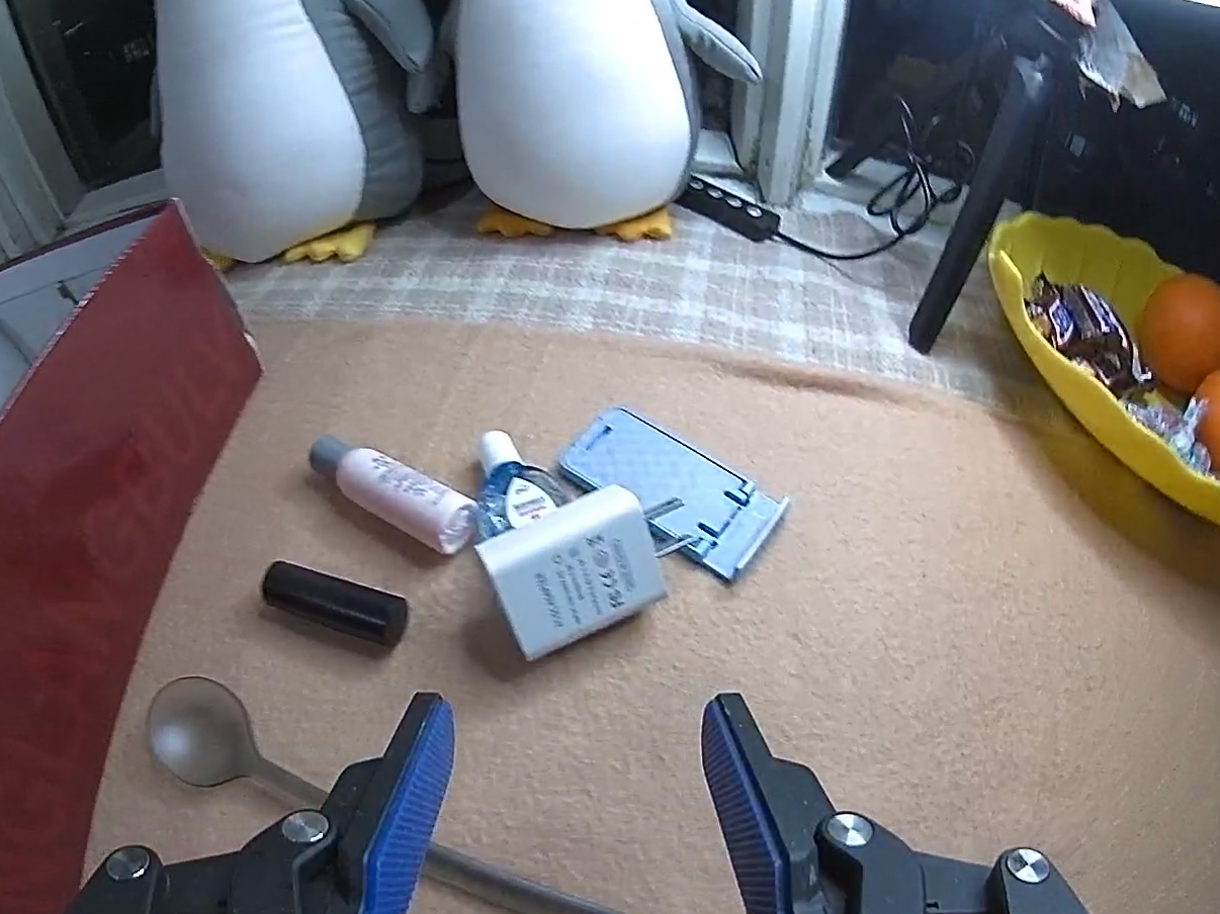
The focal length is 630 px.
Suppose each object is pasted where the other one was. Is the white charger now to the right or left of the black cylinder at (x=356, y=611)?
left
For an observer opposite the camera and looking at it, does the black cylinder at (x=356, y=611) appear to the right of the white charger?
yes
